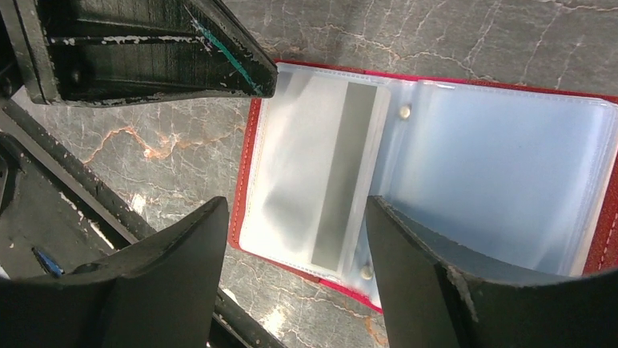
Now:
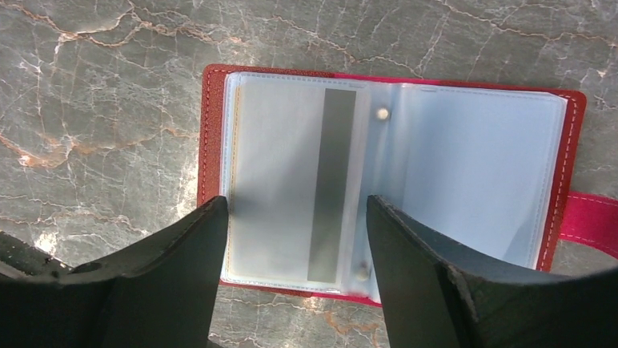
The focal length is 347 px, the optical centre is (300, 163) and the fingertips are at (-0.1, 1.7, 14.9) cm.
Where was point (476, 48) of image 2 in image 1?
[537, 33]
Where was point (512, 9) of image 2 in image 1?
out of view
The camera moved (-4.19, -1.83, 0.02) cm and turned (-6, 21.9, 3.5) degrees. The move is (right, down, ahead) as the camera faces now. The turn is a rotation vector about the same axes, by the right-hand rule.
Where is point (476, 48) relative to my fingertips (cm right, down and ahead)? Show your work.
Match in image 1: (537, 33)
Lens distortion: small
With the camera's turn undone = (537, 33) rotated by (6, -21.9, -3.5) degrees = (374, 5)
Shift in x = 374 − 476 = -102 px
Pixels from centre = 374 − 300 = 74 px
Depth = (focal length × move right − pixels from centre × move ahead) ÷ shift = (347 × (-4.19) − 74 × 0.02) ÷ (-102) = (-1453.93 − 1.48) ÷ (-102) = -1455.41 ÷ (-102) = 14.3 cm
Right of the camera = (x − centre x) × depth ÷ focal length = (476 − 300) × 14.3 ÷ 347 = 7.3 cm
Down from the camera = (y − centre y) × depth ÷ focal length = (48 − 163) × 14.3 ÷ 347 = -4.7 cm
From the fingertips = (right, down, depth) − fingertips = (7.3, -4.7, 14.3) − (-0.1, 1.7, 14.9) = (7.4, -6.4, -0.6) cm
Between the fingers? no
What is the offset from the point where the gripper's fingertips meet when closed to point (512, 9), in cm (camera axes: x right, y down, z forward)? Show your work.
Match in image 1: out of view, so can't triangulate
Depth by eye ≈ 14.0 cm
Right of the camera ≈ 8.7 cm
Down from the camera ≈ -6.3 cm
From the fingertips = (right, down, depth) − fingertips = (8.7, -6.3, 14.0) − (-0.1, 1.7, 14.9) = (8.8, -8.0, -0.9) cm
Between the fingers? no
